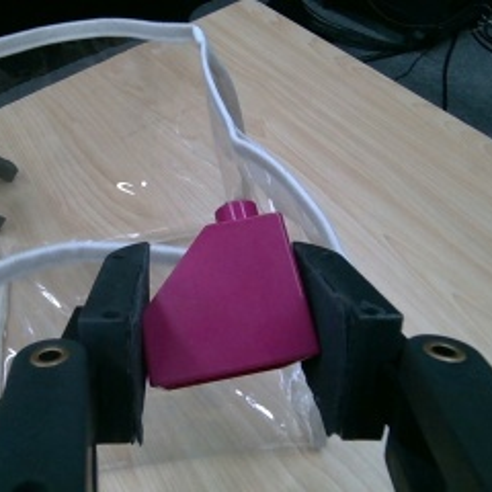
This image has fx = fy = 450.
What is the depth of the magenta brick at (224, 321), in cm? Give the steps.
Real size ~ 3.1 cm
Edge pixels: (204, 230), (237, 376)
Apparent size = sqrt((237 - 204)**2 + (376 - 230)**2) = 150 px
Distance from the camera = focal length * real size / apparent size = 450 * 3.1 / 150 = 9.3 cm
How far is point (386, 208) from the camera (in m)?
0.427
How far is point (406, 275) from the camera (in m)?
0.384
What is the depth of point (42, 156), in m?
0.507
